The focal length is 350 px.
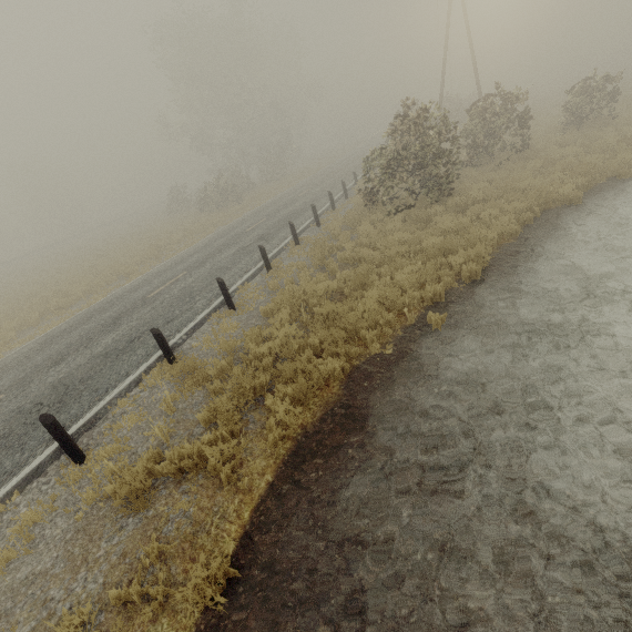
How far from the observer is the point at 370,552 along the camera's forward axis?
12.4 ft

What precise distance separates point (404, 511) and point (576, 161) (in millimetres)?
14631

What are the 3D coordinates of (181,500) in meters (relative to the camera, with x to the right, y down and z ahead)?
(-1.82, 2.49, 4.76)

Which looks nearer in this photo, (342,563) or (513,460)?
(342,563)

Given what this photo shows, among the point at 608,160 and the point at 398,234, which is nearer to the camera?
the point at 398,234

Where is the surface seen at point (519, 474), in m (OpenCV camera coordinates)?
(2.35, 1.82, 4.14)

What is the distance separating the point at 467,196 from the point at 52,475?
13319 millimetres

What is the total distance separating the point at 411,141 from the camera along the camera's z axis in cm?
1306

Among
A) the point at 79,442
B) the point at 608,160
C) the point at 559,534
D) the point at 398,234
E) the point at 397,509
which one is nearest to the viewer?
the point at 559,534

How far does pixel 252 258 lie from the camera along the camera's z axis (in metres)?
13.7

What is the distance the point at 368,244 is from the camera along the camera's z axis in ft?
38.6

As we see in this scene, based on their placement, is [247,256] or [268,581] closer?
[268,581]

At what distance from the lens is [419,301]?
313 inches

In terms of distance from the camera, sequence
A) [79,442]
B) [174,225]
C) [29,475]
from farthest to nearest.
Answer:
[174,225]
[79,442]
[29,475]

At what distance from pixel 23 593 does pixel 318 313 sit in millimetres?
6374

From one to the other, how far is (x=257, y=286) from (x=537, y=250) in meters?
7.78

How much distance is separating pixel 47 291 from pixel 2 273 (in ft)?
68.7

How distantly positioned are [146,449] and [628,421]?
22.4 ft

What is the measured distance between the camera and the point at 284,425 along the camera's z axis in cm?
572
